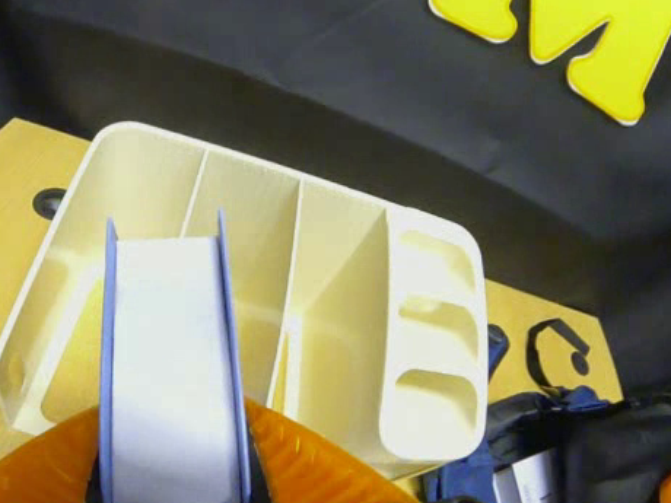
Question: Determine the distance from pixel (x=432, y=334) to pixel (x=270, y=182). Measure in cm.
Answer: 19 cm

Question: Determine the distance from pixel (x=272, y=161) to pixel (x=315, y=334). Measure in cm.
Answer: 26 cm

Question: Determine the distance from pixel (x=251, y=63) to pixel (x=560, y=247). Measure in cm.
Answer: 56 cm

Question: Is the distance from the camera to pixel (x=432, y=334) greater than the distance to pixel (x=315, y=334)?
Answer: no

